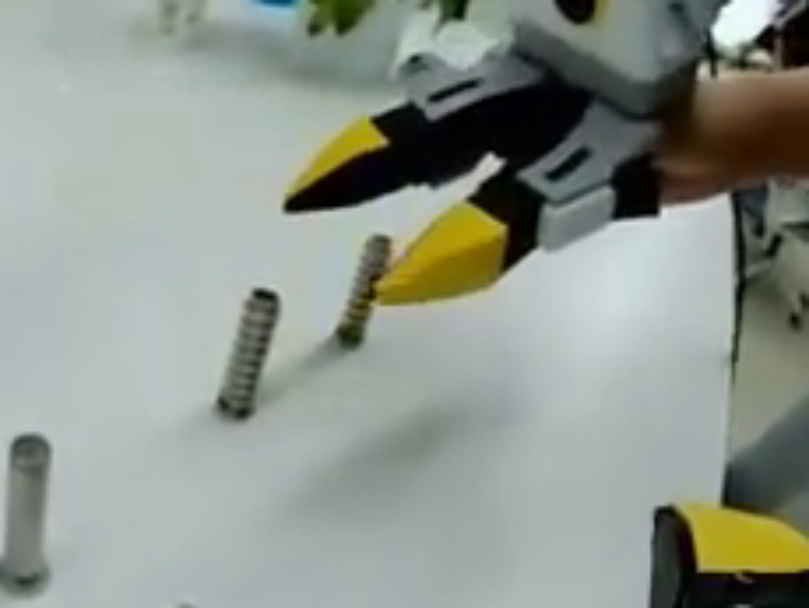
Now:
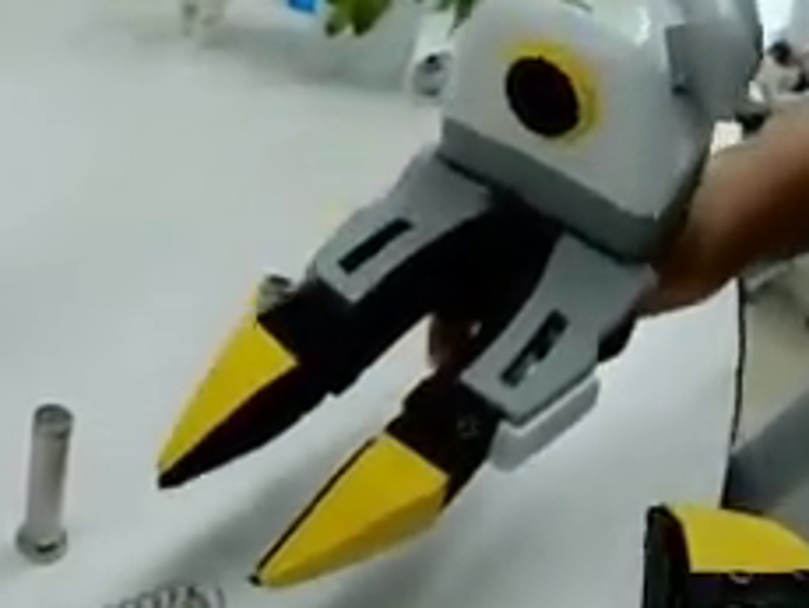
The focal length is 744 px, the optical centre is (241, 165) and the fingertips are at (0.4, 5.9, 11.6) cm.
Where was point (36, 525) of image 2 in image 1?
[17, 557]
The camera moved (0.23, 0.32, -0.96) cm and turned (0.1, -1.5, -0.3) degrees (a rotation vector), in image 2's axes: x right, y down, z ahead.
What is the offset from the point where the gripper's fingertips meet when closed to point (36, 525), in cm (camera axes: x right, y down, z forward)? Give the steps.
In image 1: (17, 557)
Lens distortion: too large to triangulate
Depth by eye ≈ 20.2 cm
Right of the camera ≈ -6.2 cm
Down from the camera ≈ 11.0 cm
From the fingertips = (right, down, depth) - fingertips = (-6.2, 11.0, 20.2) - (0.4, 5.9, 11.6) = (-6.6, 5.1, 8.6) cm
Between the fingers? no
